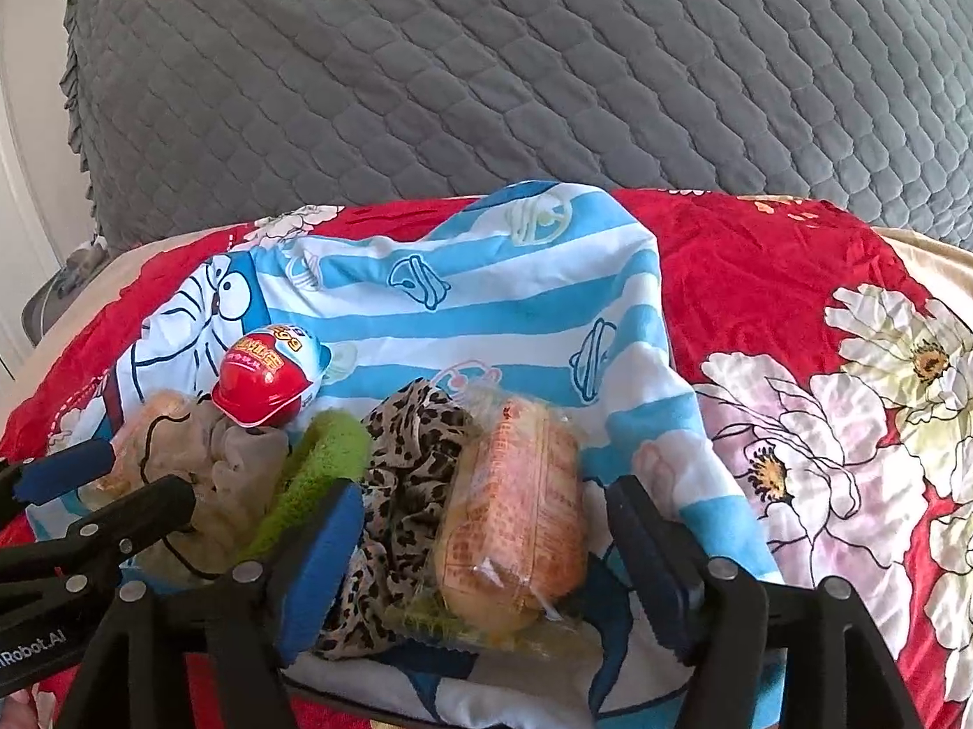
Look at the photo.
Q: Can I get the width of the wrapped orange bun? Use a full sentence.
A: The real-world width of the wrapped orange bun is close to 43 millimetres.
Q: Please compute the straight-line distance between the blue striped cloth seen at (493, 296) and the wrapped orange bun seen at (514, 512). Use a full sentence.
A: The straight-line distance between the blue striped cloth and the wrapped orange bun is 137 millimetres.
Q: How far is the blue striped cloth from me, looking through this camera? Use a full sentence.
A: The depth of the blue striped cloth is 224 millimetres.
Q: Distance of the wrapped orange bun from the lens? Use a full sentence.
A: The camera is separated from the wrapped orange bun by 110 millimetres.
